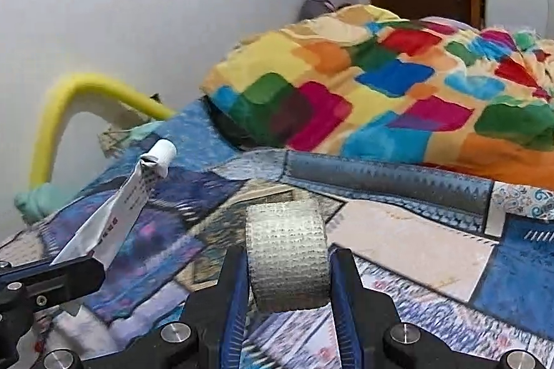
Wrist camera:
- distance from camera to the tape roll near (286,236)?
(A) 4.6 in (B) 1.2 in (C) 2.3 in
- A
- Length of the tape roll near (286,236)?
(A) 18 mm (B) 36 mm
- B
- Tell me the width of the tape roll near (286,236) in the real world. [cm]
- 2.4 cm.
